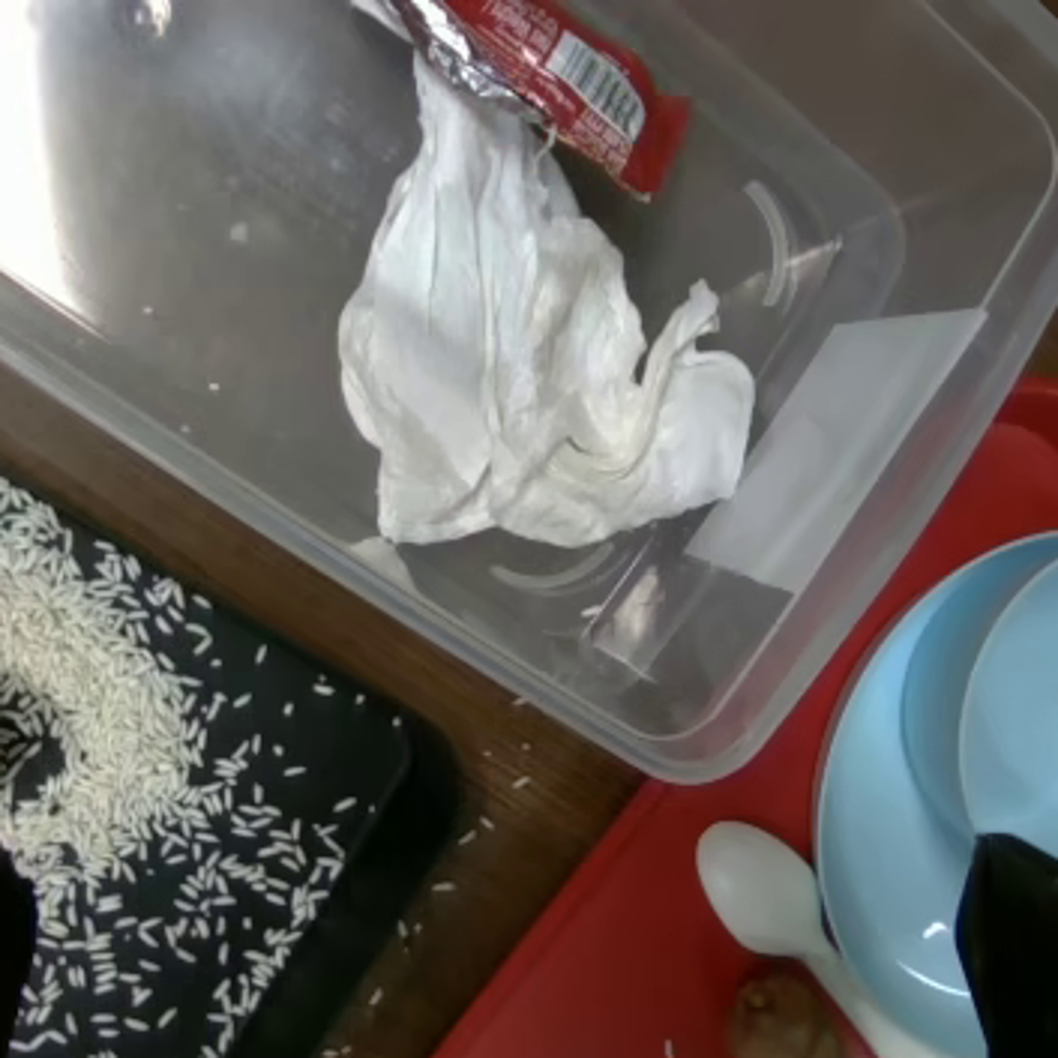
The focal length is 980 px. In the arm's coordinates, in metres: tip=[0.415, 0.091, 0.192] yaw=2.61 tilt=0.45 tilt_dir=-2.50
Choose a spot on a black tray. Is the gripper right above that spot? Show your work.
Black tray: at (385, 759)
Spot straight below the gripper: (367, 624)
Gap right in the picture ≈ 0.006 m
Gap up in the picture ≈ -0.042 m
Picture right, in the arm's axes = (cos(yaw), sin(yaw)) = (cos(2.61), sin(2.61)) = (-0.862, 0.507)
Picture up, in the arm's axes = (-sin(yaw), cos(yaw)) = (-0.507, -0.862)
Move = gap right × picture right + gap up × picture up = 0.006 × (-0.862, 0.507) + (-0.042) × (-0.507, -0.862) = (0.016, 0.039) m
Goal = tip + move = (0.415, 0.091) + (0.016, 0.039) = (0.431, 0.130) m
Length of the move = √(0.016² + 0.039²) = 0.042 m
Lined up (within 0.02 m)? 0.042 ≥ 0.02, so no
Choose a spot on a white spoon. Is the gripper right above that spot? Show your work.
White spoon: at (756, 879)
Spot straight below the gripper: (367, 624)
Gap right in the picture ≈ 0.126 m
Gap up in the picture ≈ -0.085 m
Picture right, in the arm's axes = (cos(yaw), sin(yaw)) = (cos(2.61), sin(2.61)) = (-0.862, 0.507)
Picture up, in the arm's axes = (-sin(yaw), cos(yaw)) = (-0.507, -0.862)
Move = gap right × picture right + gap up × picture up = 0.126 × (-0.862, 0.507) + (-0.085) × (-0.507, -0.862) = (-0.066, 0.137) m
Goal = tip + move = (0.415, 0.091) + (-0.066, 0.137) = (0.349, 0.228) m
Length of the move = √((-0.066)² + 0.137²) = 0.152 m
Lined up (within 0.02 m)? 0.152 ≥ 0.02, so no
